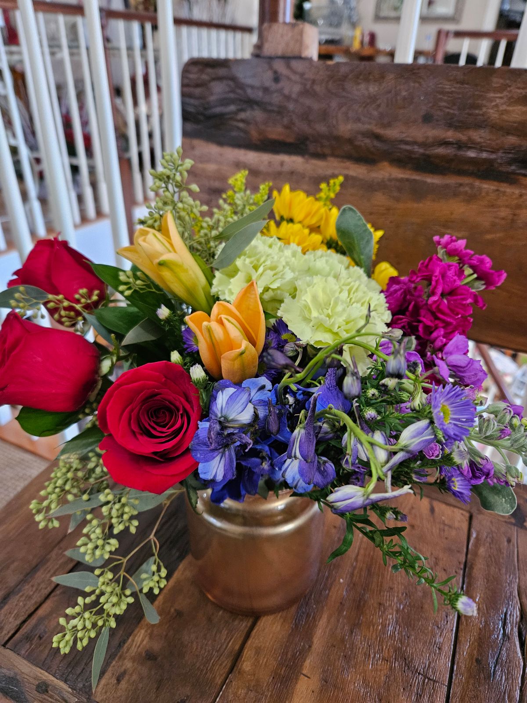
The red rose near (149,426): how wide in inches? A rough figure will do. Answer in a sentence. My estimate is 3 in.
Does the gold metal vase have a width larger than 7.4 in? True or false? false
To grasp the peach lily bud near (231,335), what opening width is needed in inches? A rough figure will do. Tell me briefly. Maybe 2 in.
